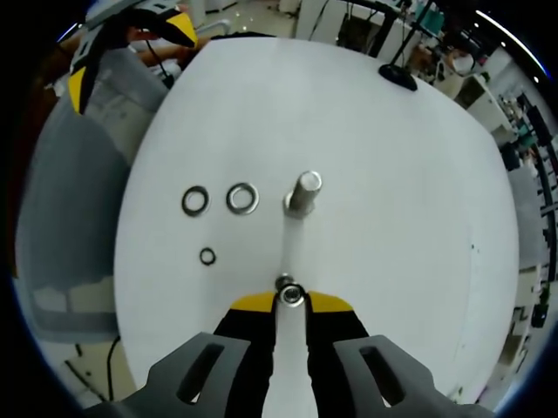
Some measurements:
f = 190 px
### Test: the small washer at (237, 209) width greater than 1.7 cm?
yes

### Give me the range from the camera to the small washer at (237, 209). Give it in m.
roughly 0.19 m

